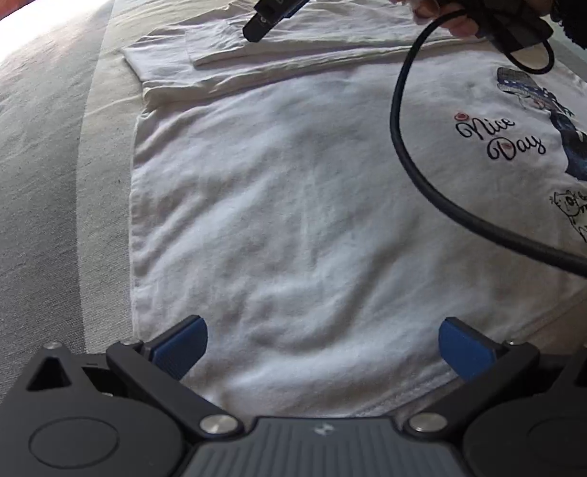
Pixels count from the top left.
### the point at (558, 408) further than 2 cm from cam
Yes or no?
Yes.

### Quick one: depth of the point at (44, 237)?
Estimated at 20.6 cm.

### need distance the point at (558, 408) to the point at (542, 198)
~19.7 cm

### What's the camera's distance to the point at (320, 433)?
It's 5.8 cm away.

